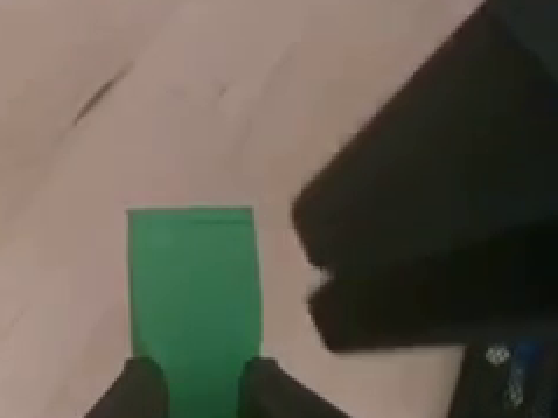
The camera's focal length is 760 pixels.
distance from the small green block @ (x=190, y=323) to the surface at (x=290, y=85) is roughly 209 millimeters
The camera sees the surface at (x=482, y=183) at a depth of 105 millimeters.
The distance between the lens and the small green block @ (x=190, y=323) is 111 millimeters.
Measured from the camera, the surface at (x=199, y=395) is 108 millimeters away.
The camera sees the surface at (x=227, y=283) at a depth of 114 millimeters.
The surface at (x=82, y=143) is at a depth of 247 millimeters.
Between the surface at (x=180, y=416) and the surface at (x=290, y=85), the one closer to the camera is the surface at (x=180, y=416).
